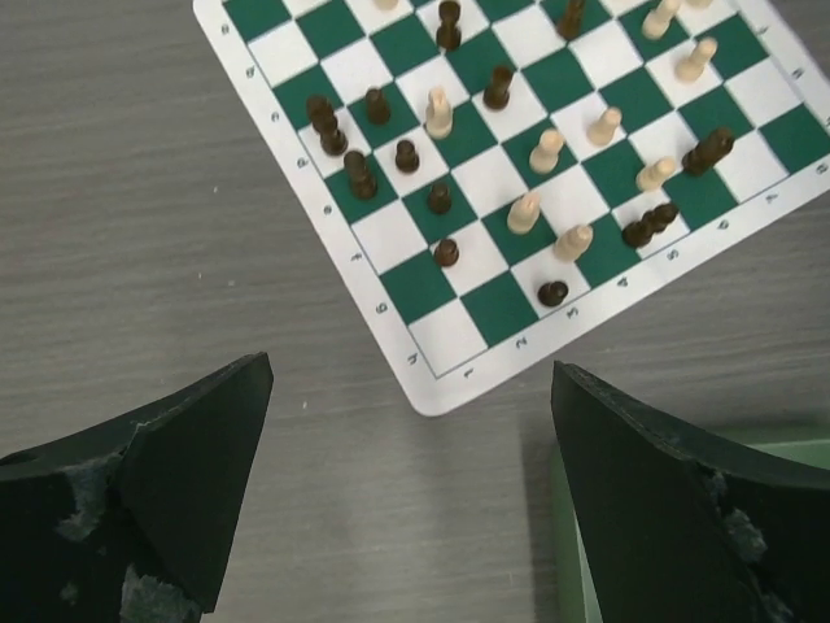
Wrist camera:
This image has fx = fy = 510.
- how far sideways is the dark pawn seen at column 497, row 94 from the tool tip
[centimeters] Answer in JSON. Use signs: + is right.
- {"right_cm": 5.3}
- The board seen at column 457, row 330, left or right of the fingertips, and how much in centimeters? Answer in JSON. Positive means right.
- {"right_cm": 2.7}
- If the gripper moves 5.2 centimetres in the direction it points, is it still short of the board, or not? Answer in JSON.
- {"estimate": true}
